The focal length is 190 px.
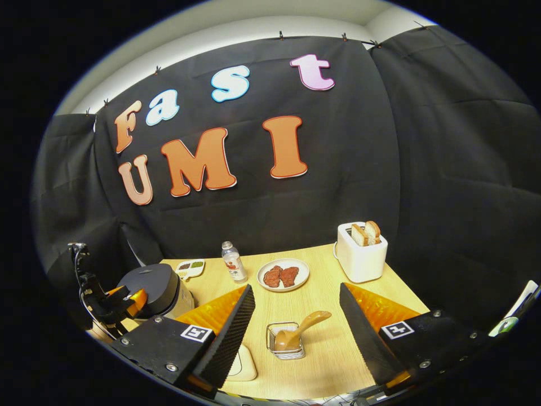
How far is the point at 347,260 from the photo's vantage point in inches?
20.40

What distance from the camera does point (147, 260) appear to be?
101.7 cm

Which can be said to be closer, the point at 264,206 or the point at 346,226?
the point at 346,226

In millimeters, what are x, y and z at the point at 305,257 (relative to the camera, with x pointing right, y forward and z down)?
(147, 747, 270)

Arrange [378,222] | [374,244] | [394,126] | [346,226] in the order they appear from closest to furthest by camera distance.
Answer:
[374,244], [346,226], [394,126], [378,222]

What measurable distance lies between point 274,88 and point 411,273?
122.2 centimetres

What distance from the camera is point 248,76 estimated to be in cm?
64.8

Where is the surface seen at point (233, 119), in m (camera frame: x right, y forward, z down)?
(-0.178, 0.716, -0.417)

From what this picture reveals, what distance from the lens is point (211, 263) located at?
84.0 cm

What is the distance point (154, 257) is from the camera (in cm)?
101.0

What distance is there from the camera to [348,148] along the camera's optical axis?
721mm

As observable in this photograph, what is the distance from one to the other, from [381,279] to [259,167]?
0.69 metres

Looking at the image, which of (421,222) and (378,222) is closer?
(421,222)

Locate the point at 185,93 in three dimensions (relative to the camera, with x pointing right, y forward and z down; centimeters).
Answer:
(-45.7, 67.8, -62.7)

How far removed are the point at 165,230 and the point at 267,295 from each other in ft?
2.36

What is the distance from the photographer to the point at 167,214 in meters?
0.87

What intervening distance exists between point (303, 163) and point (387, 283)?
62.8 centimetres

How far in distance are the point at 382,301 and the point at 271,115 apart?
0.81m

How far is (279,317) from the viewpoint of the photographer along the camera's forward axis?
42.4 centimetres

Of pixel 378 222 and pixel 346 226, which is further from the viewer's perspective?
pixel 378 222

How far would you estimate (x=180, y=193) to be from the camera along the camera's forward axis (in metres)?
0.83

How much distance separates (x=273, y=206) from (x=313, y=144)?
366 mm

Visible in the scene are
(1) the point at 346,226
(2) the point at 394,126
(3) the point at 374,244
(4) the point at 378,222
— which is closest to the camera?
(3) the point at 374,244
